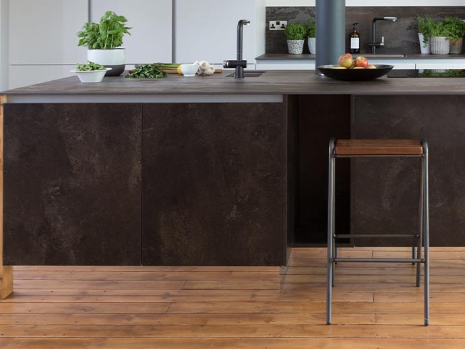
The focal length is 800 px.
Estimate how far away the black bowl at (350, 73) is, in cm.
401.2
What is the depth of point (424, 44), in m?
6.89
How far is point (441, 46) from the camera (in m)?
6.75
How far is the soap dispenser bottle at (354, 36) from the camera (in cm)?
683.6
